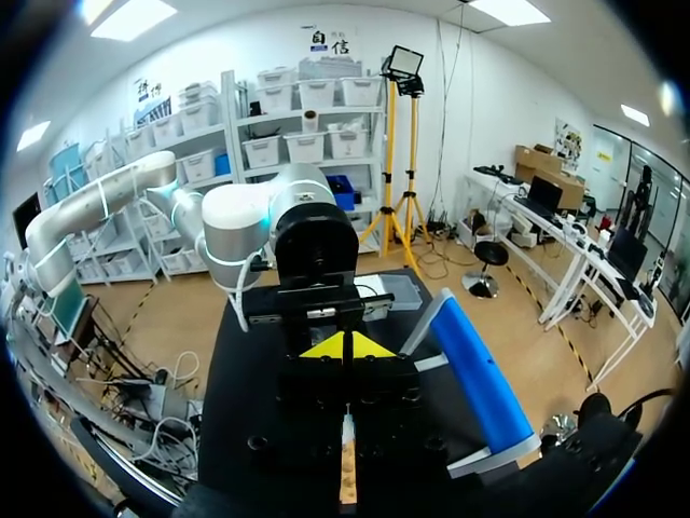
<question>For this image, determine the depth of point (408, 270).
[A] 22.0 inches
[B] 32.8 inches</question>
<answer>B</answer>
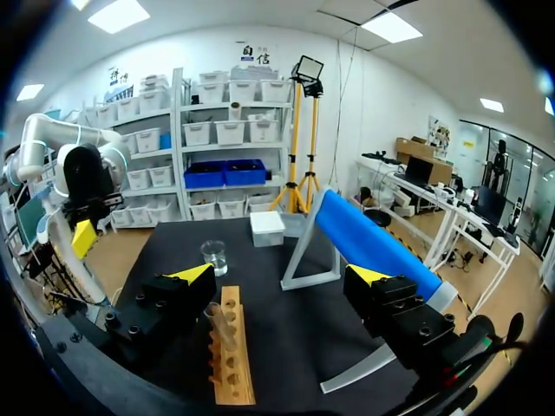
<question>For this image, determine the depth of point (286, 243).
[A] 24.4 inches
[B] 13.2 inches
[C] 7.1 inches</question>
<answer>A</answer>
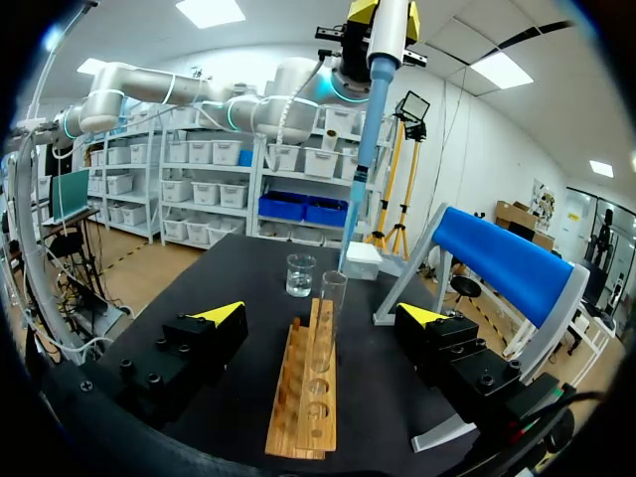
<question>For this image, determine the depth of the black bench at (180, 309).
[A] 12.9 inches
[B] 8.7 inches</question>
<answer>A</answer>
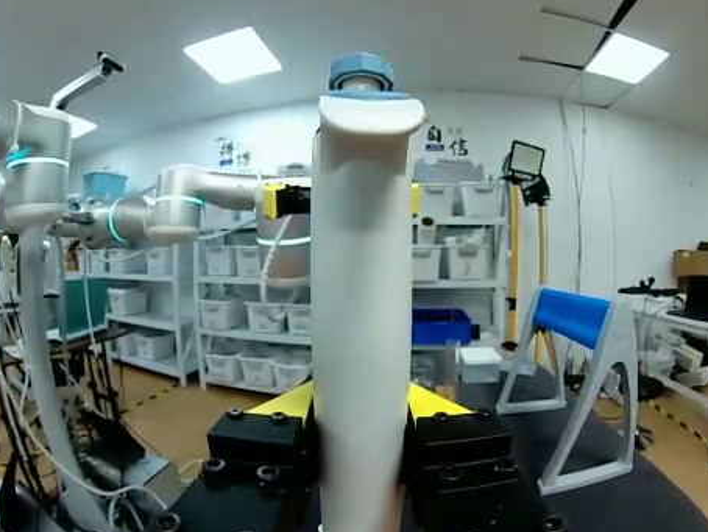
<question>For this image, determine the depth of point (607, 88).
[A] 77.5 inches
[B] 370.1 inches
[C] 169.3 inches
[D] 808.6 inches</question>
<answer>A</answer>
